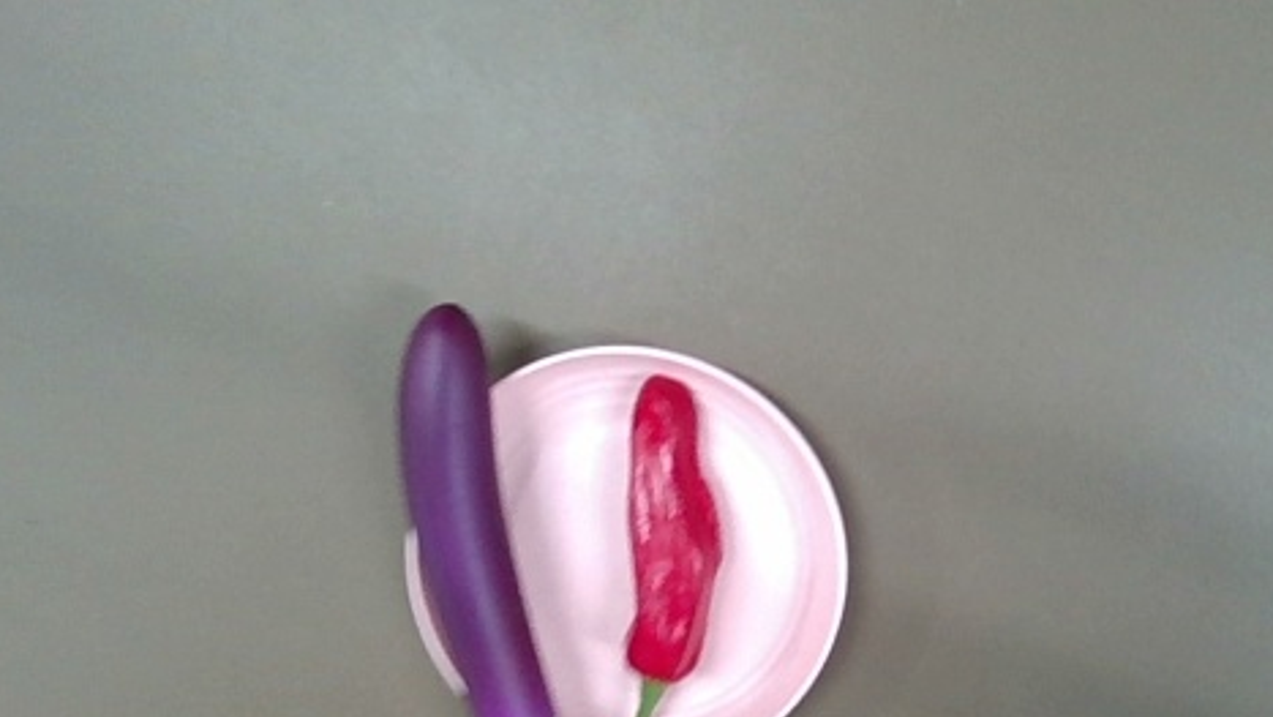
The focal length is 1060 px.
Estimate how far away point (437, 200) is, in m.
0.47
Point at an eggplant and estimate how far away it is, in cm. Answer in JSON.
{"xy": [453, 511], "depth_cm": 43.2}
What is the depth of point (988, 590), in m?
0.49
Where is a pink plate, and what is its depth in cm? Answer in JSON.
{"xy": [562, 410], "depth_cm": 48.0}
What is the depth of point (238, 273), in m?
0.49
